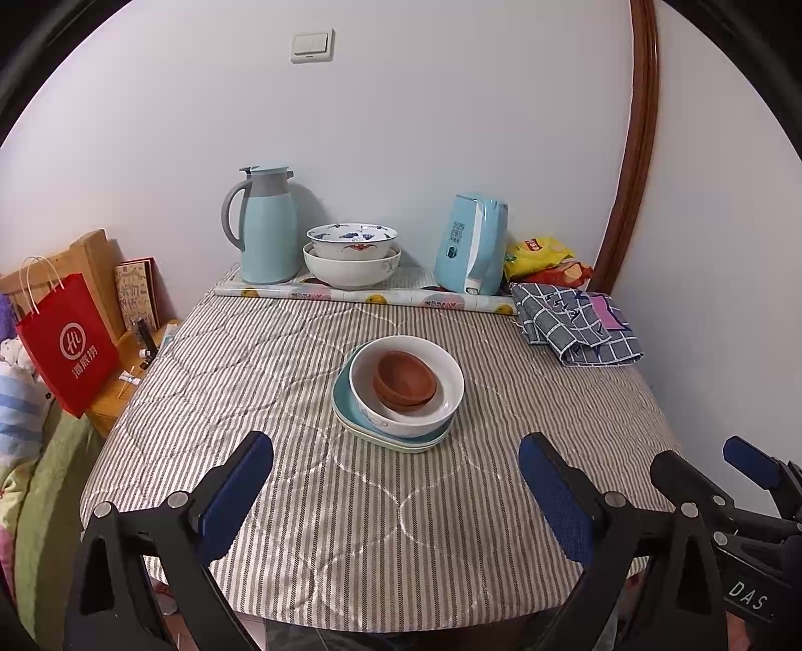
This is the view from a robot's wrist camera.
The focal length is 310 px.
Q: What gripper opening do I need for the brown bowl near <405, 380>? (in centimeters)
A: About 6.8 centimeters
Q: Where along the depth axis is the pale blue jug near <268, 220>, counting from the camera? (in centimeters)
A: About 51.1 centimeters
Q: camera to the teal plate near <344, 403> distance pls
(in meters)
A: About 0.329 meters
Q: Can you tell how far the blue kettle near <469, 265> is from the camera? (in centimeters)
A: About 55.5 centimeters
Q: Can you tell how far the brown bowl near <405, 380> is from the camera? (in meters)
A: About 0.343 meters
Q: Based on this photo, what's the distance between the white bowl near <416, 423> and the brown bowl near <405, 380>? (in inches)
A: About 2.6 inches
